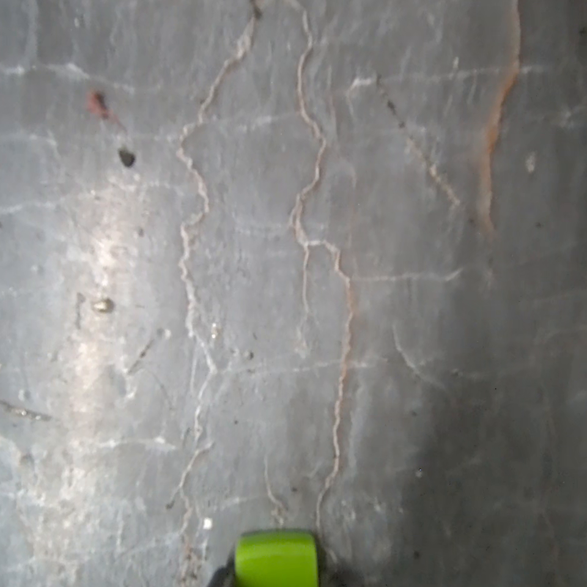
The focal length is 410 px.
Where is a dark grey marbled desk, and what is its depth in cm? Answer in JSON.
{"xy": [289, 273], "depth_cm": 9.3}
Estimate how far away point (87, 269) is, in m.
0.092
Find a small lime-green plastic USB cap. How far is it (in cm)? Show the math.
Pixel: (276, 584)
Edges: (235, 582), (319, 579)
Size in pixels = sqrt((319 - 235)^2 + (582 - 579)^2) = 84 px
True size ≈ 1.8 cm
Depth = focal length * true size / size in pixels = 410 * 1.8 / 84 = 8.8 cm
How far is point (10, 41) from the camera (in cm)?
8.8
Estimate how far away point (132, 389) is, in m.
0.094
